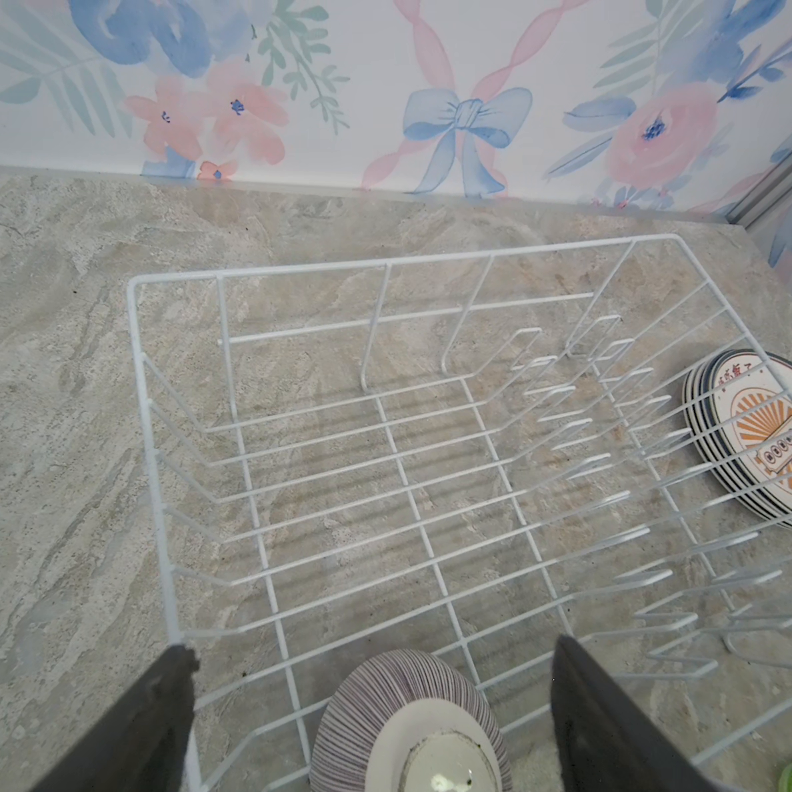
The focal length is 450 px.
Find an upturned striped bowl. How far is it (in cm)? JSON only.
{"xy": [357, 721], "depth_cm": 23.2}
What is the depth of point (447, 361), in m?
0.422
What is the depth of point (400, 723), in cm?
22.4
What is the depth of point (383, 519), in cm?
34.2
